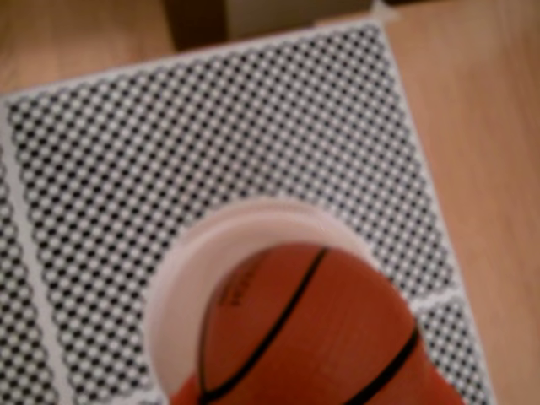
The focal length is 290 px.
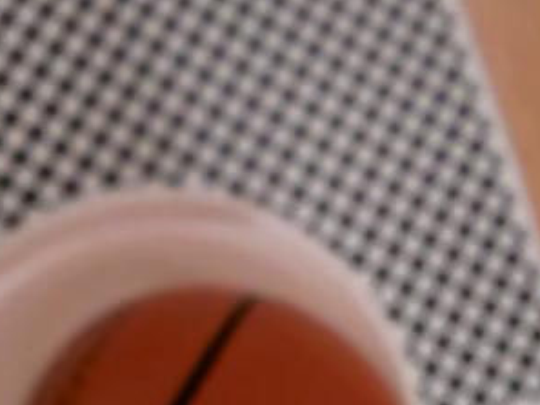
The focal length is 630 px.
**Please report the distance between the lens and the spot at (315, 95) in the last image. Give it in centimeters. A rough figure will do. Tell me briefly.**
21 cm or so.

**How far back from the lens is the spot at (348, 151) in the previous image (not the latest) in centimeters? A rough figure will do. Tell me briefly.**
It's 21 cm away.

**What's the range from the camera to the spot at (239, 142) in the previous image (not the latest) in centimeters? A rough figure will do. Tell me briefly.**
Its depth is about 20 cm.

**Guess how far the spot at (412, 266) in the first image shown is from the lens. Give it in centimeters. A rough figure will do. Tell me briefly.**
The depth is 22 cm.

